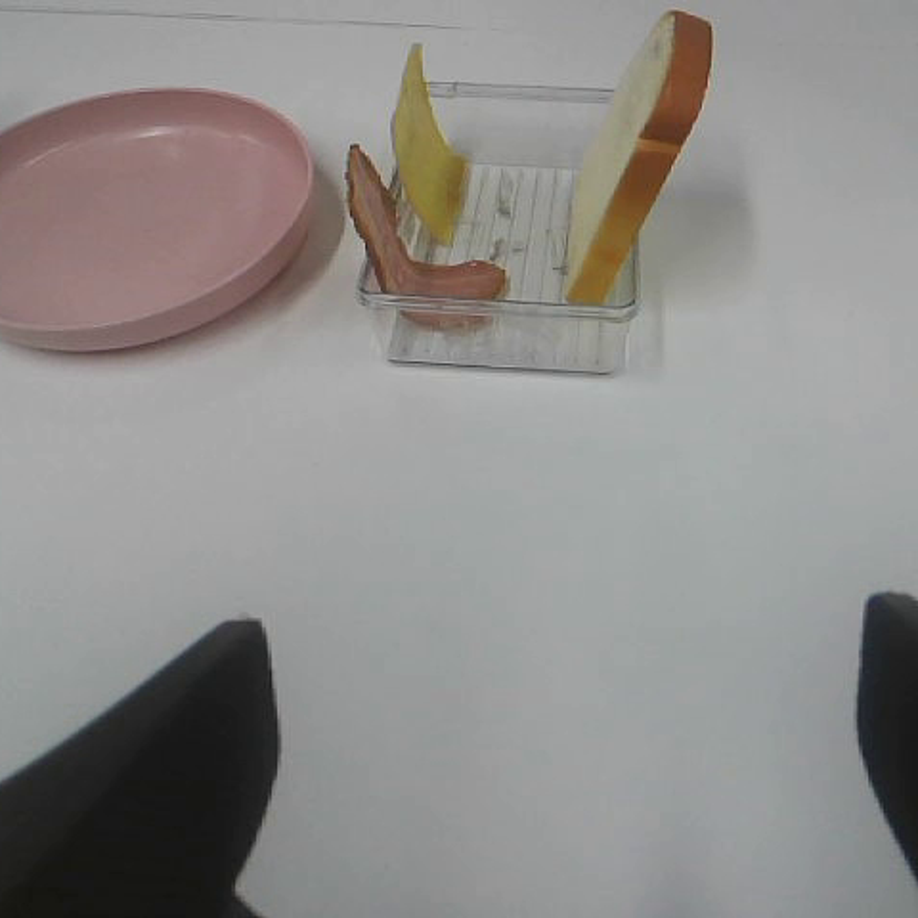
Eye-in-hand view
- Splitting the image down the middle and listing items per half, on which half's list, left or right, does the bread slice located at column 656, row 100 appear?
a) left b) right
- b) right
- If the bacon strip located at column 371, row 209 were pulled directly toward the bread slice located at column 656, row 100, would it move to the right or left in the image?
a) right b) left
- a) right
